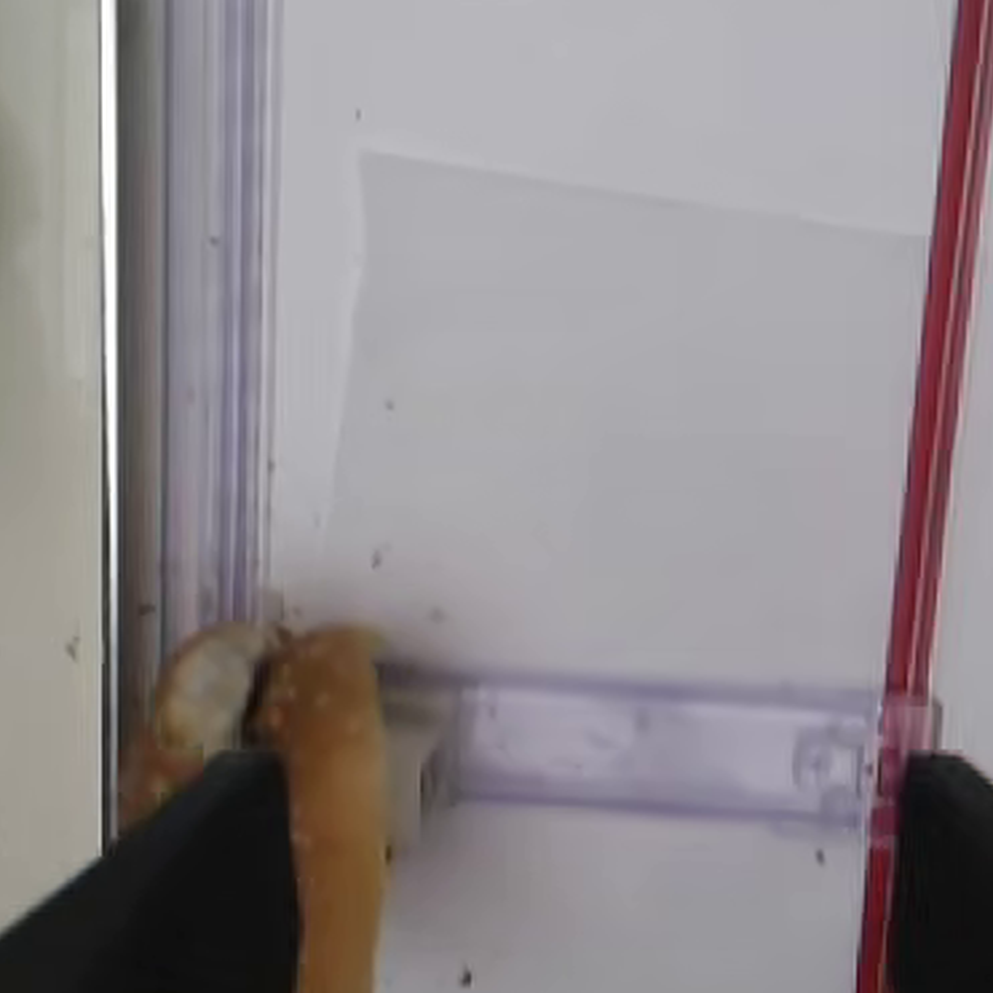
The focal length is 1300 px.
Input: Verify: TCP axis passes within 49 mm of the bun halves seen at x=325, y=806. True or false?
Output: false
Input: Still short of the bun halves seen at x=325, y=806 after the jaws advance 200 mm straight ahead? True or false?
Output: false
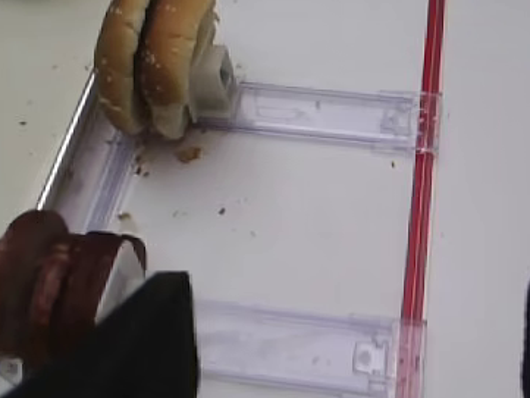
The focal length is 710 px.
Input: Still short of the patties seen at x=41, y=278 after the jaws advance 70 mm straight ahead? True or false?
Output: true
